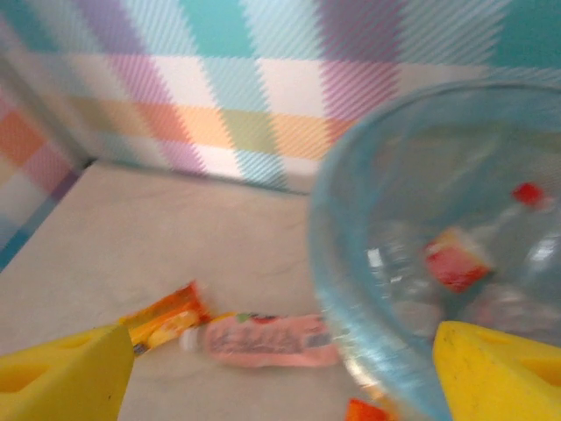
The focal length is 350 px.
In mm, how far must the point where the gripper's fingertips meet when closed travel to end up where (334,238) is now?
149

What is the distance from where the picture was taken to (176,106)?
571 mm

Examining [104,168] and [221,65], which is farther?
[104,168]

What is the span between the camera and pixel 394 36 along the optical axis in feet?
1.177

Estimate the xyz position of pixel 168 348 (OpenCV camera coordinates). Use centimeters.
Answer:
(-15.7, 19.9, 50.0)

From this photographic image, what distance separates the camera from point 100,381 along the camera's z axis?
7.8cm

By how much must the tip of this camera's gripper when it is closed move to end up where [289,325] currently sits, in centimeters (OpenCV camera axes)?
(1.5, 10.7, 33.5)

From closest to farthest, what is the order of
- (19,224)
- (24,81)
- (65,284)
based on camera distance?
(65,284) < (24,81) < (19,224)

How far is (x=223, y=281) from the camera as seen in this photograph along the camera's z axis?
54.8 cm

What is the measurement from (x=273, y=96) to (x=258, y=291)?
28.7 centimetres

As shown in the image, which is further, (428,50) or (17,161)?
(17,161)

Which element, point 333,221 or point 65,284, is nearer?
point 333,221

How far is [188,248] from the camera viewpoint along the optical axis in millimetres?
599

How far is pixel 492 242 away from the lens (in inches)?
14.72

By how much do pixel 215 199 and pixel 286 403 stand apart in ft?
1.208

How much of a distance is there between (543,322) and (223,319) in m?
0.350

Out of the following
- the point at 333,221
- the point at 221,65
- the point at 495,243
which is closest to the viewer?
the point at 333,221

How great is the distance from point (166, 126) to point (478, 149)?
500 mm

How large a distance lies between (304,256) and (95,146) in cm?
55.2

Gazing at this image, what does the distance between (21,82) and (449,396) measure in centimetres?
83.4

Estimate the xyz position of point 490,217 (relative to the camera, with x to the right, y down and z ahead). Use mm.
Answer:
(237, 6, 378)

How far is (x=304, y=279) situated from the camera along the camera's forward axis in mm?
525

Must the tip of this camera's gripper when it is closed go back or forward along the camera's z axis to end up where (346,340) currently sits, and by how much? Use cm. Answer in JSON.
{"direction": "forward", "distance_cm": 11.6}

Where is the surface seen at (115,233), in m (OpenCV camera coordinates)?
(-0.305, 0.042, 0.649)

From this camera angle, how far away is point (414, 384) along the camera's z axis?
181mm

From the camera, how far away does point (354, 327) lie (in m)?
0.198

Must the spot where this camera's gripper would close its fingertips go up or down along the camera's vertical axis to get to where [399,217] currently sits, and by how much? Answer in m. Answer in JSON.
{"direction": "up", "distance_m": 0.029}
